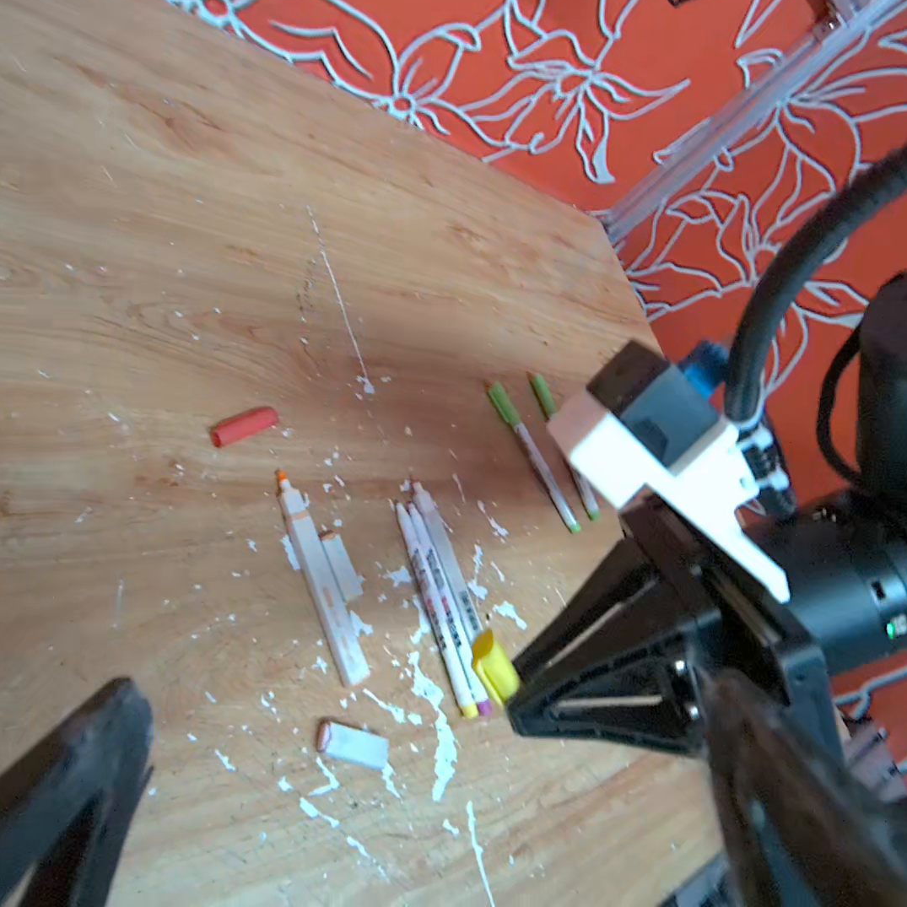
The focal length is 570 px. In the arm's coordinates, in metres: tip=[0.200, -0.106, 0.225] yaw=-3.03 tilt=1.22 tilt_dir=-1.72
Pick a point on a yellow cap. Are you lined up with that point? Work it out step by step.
Yellow cap: pixel (491, 662)
Spot straight below the gripper: (103, 807)
Offset right in the picture ≈ 0.103 m
Offset up in the picture ≈ 0.039 m
Picture right, in the arm's axes = (cos(yaw), sin(yaw)) = (cos(-3.03), sin(-3.03)) = (-0.994, -0.111)
Picture up, in the arm's axes = (-sin(yaw), cos(yaw)) = (0.111, -0.994)
Move = offset right · picture right + offset up · picture up = 0.103 · (-0.994, -0.111) + 0.039 · (0.111, -0.994) = (-0.098, -0.050) m
Goal = tip + move = (0.200, -0.106) + (-0.098, -0.050) = (0.102, -0.156) m
Length of the move = √((-0.098)² + (-0.050)²) = 0.110 m
Lined up (within 0.02 m)? 0.110 ≥ 0.02, so no
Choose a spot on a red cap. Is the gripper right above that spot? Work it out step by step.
Red cap: pixel (249, 423)
Spot straight below the gripper: (103, 807)
Offset right in the picture ≈ 0.026 m
Offset up in the picture ≈ 0.179 m
Picture right, in the arm's axes = (cos(yaw), sin(yaw)) = (cos(-3.03), sin(-3.03)) = (-0.994, -0.111)
Picture up, in the arm's axes = (-sin(yaw), cos(yaw)) = (0.111, -0.994)
Move = offset right · picture right + offset up · picture up = 0.026 · (-0.994, -0.111) + 0.179 · (0.111, -0.994) = (-0.006, -0.181) m
Goal = tip + move = (0.200, -0.106) + (-0.006, -0.181) = (0.194, -0.287) m
Length of the move = √((-0.006)² + (-0.181)²) = 0.181 m
Lined up (within 0.02 m)? 0.181 ≥ 0.02, so no
